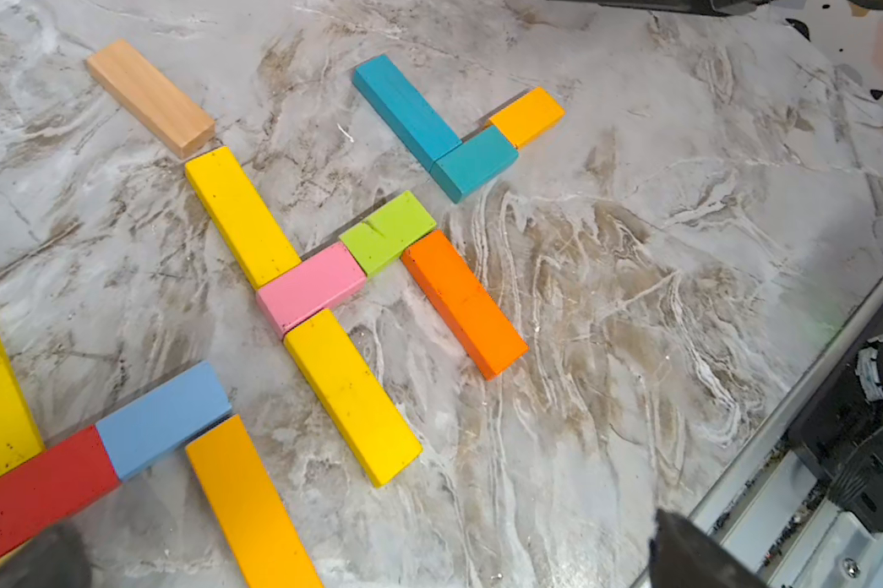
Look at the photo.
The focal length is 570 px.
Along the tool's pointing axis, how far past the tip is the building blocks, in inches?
about 8.6 in
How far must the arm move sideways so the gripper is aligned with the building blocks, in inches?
left: 1.3 in
